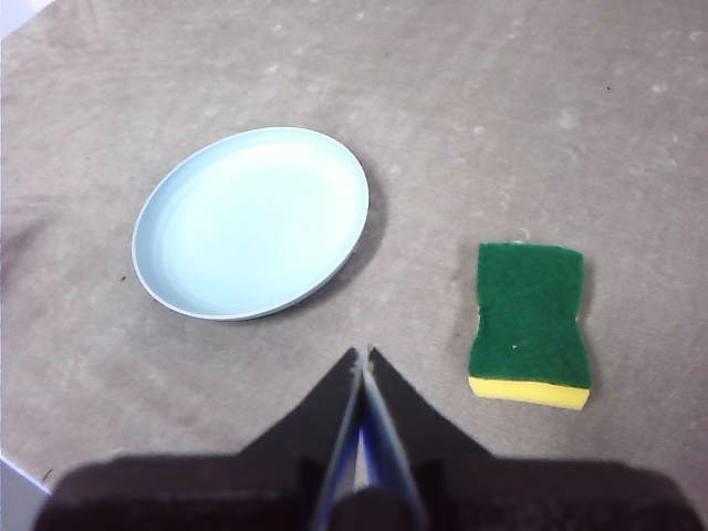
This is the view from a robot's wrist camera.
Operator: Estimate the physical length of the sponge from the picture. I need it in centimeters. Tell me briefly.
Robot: 10.4 centimeters, roughly.
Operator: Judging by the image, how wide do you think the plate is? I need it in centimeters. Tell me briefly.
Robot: 19.7 centimeters or so.
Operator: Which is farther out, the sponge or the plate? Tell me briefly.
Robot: The plate, I'd say.
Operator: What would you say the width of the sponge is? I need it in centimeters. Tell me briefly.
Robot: Just about 6.2 centimeters.
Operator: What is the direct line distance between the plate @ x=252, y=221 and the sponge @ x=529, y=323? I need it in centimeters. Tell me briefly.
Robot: 24.4 centimeters
